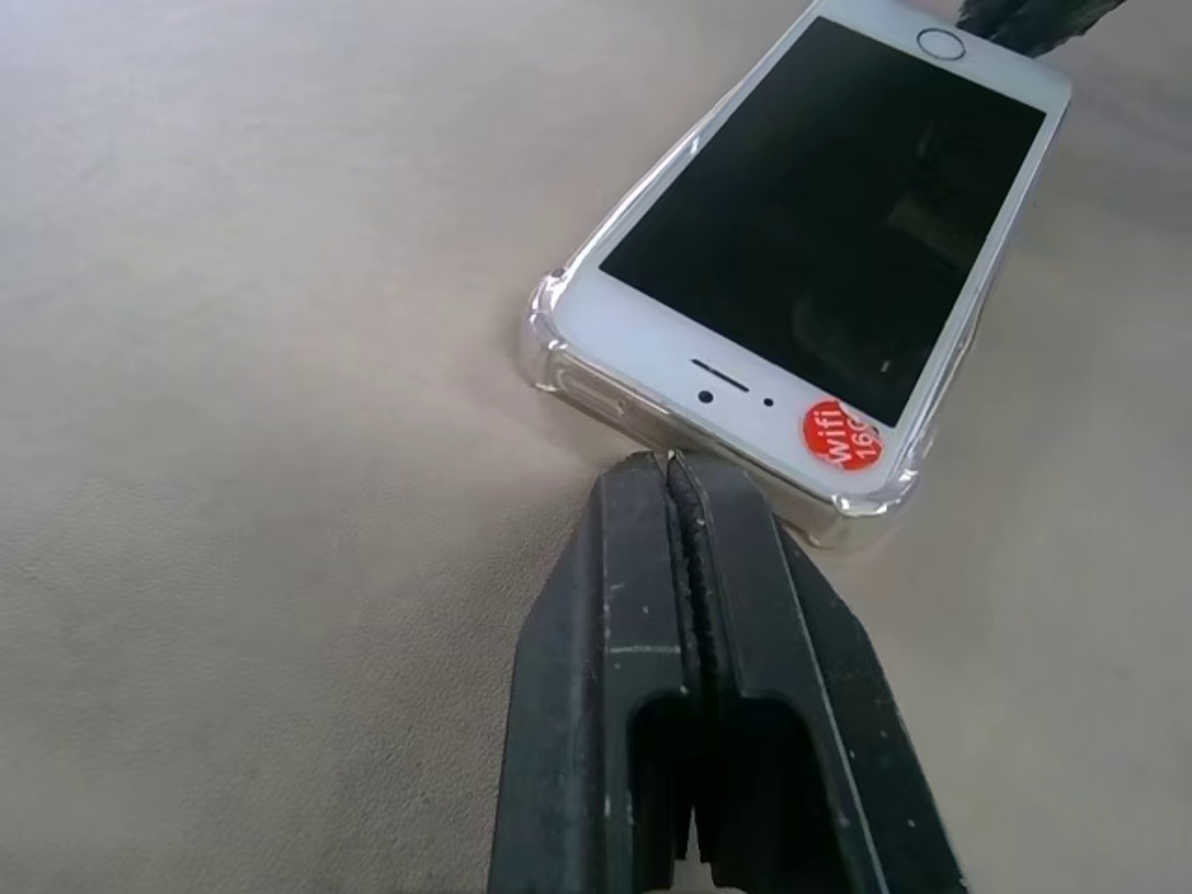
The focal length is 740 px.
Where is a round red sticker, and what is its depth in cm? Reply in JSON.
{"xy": [846, 436], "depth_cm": 10.0}
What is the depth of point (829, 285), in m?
0.113
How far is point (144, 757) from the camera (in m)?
0.079
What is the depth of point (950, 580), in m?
0.102
